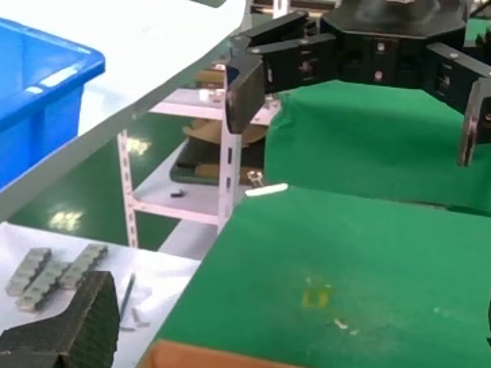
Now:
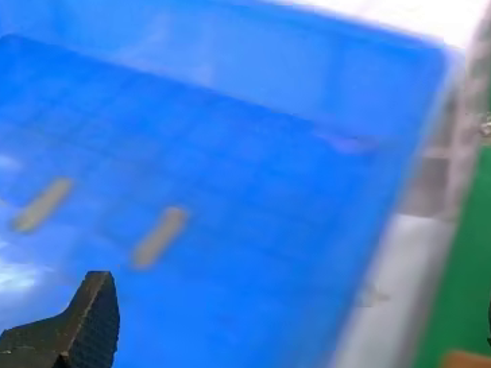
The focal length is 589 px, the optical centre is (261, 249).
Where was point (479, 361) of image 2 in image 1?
[189, 351]
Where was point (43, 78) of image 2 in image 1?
out of view
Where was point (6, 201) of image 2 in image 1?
out of view
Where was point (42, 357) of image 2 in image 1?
on the gripper
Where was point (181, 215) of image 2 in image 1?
out of view
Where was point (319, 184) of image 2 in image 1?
out of view
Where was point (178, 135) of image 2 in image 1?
out of view
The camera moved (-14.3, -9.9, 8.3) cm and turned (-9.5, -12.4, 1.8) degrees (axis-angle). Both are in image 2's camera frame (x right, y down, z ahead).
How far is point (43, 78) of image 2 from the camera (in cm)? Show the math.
Match in image 1: out of view, so can't triangulate
Estimated depth ≈ 41.8 cm
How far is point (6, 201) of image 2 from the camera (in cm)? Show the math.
Match in image 1: out of view, so can't triangulate
Estimated depth ≈ 33.1 cm
